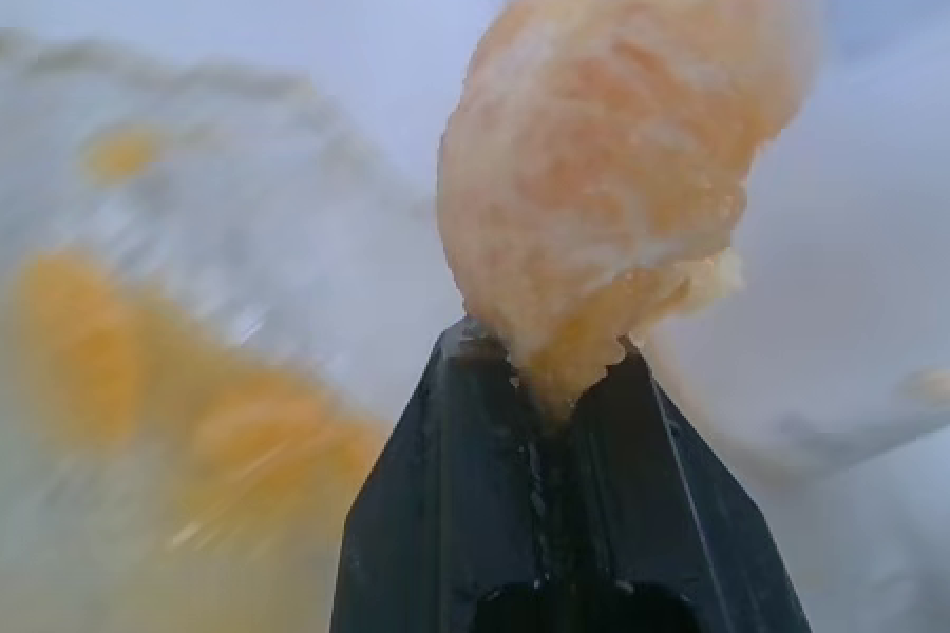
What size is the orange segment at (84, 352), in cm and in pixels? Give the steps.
Physical span ~ 4.4 cm
Endpoints: (64, 252), (103, 448)
Apparent span = sqrt((103 - 64)**2 + (448 - 252)**2) = 200 px
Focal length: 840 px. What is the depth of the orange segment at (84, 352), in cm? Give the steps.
Depth = focal length * physical span / apparent span = 840 * 4.4 / 200 = 18.5 cm
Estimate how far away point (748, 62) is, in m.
0.074
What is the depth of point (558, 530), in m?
0.067
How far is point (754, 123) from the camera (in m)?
0.073
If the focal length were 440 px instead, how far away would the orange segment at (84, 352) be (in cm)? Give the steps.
Depth = focal length * physical span / apparent span = 440 * 4.4 / 200 = 9.7 cm
